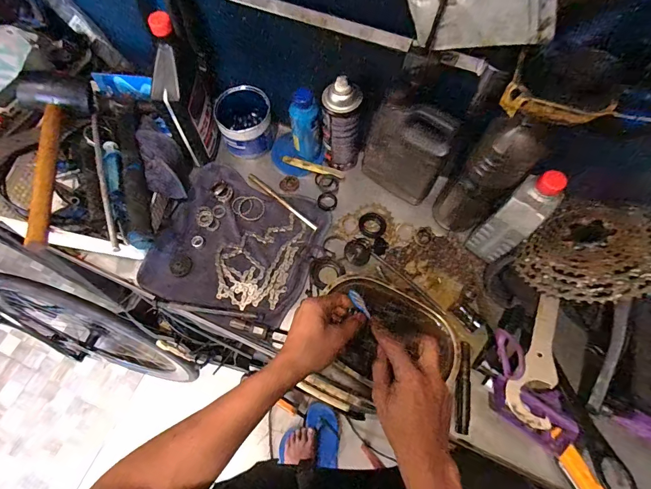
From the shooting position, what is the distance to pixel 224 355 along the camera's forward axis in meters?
0.801

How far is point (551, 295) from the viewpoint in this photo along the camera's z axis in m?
0.548

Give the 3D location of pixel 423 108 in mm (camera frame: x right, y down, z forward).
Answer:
(136, -192, 529)

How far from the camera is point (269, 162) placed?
707mm

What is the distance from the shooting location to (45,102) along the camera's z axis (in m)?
0.584

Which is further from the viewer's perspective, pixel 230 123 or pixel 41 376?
pixel 41 376

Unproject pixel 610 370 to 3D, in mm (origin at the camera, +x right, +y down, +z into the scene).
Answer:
(380, 169, 526)

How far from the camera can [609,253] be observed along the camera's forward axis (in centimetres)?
52.8

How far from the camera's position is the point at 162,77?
1.751 feet

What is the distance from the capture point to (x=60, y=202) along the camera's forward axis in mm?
632

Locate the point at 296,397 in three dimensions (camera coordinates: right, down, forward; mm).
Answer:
(-108, 541, 1298)

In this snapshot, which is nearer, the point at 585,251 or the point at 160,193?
the point at 585,251

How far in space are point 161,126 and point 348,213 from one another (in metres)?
0.380

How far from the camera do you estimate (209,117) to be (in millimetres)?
653

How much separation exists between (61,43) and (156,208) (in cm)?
44.2

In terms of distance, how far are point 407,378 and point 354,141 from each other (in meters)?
0.400

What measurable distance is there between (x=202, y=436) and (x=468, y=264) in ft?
1.580

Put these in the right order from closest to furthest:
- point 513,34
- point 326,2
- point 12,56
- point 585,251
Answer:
point 513,34 < point 326,2 < point 585,251 < point 12,56

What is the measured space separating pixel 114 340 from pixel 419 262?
0.972 m

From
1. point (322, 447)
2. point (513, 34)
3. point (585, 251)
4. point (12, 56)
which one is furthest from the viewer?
point (322, 447)

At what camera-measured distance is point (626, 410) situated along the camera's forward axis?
518 millimetres

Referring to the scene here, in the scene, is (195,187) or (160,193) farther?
(195,187)

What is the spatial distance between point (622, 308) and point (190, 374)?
1040 millimetres
